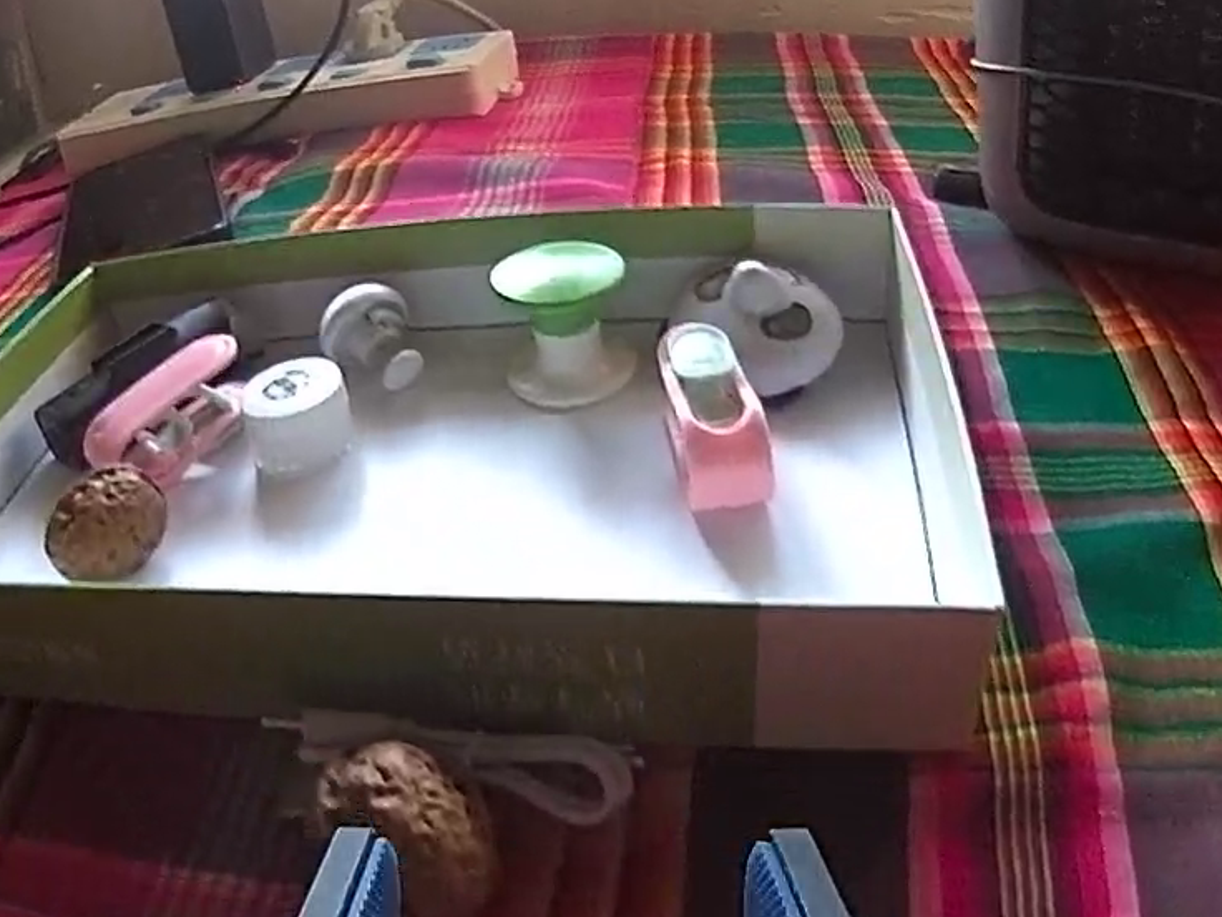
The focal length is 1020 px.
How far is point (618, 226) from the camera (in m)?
0.258
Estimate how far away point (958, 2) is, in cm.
50.0
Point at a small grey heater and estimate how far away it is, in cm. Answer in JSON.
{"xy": [1154, 5], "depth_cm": 22.0}
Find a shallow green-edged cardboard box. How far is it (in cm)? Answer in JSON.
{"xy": [674, 658], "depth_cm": 15.9}
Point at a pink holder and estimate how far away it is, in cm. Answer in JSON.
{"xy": [168, 417], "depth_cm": 24.3}
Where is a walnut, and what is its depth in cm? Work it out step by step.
Pixel: (389, 786)
Edges: (353, 753), (482, 908)
Size in pixels = √((482 − 353)² + (908 − 753)²) = 202 px
True size ≈ 3.0 cm
Depth = focal length × true size / size in pixels = 1020 × 3.0 / 202 = 15.1 cm
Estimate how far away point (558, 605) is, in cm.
15.5
